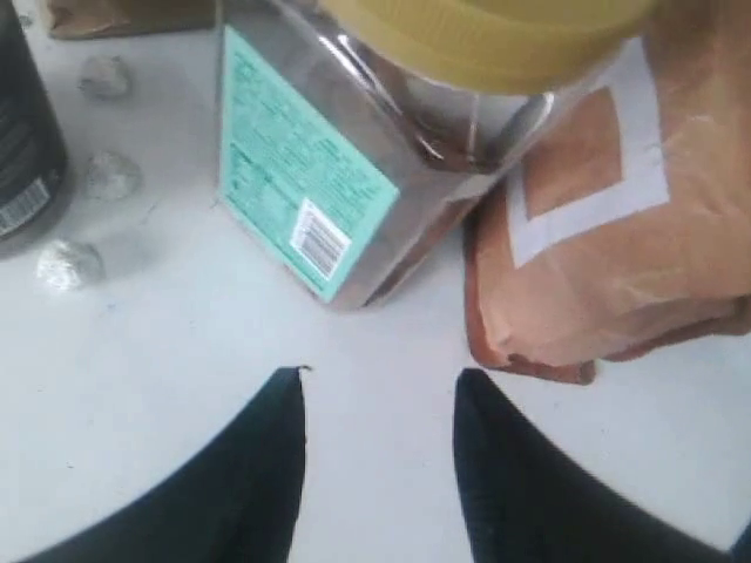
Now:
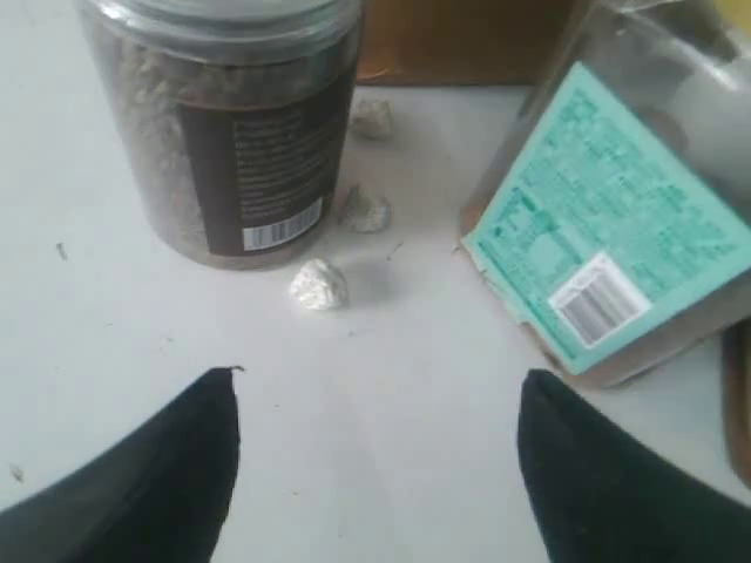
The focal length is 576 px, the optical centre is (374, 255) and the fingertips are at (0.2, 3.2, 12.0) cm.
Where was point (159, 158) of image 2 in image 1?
out of view
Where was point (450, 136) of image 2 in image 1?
[196, 85]
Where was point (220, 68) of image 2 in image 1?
out of view
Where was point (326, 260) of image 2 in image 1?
[67, 239]
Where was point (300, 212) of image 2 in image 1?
[15, 199]
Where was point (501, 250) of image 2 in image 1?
[244, 201]
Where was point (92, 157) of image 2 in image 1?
out of view
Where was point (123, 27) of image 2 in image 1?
out of view
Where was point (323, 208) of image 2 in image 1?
[49, 186]
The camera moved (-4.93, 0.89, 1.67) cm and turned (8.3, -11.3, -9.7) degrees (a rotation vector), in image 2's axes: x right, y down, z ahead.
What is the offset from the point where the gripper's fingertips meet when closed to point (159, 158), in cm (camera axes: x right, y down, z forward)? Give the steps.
Same point in image 1: out of view, so can't triangulate
Estimated depth: about 16.0 cm
Right of the camera = (x - centre x) * depth / focal length = (159 - 374) * 16.0 / 576 = -6.0 cm
Down from the camera = (y - centre y) * depth / focal length = (158 - 255) * 16.0 / 576 = -2.7 cm
From the fingertips = (right, down, depth) - fingertips = (-6.0, -2.7, 16.0) - (0.2, 3.2, 12.0) = (-6.2, -5.9, 4.0) cm
Is that point where the fingertips would close? no
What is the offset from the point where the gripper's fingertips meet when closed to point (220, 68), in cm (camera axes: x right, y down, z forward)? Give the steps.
Same point in image 1: out of view, so can't triangulate
Estimated depth: about 12.9 cm
Right of the camera = (x - centre x) * depth / focal length = (220 - 374) * 12.9 / 576 = -3.4 cm
Down from the camera = (y - centre y) * depth / focal length = (68 - 255) * 12.9 / 576 = -4.2 cm
From the fingertips = (right, down, depth) - fingertips = (-3.4, -4.2, 12.9) - (0.2, 3.2, 12.0) = (-3.6, -7.4, 0.9) cm
Is that point where the fingertips would close? no
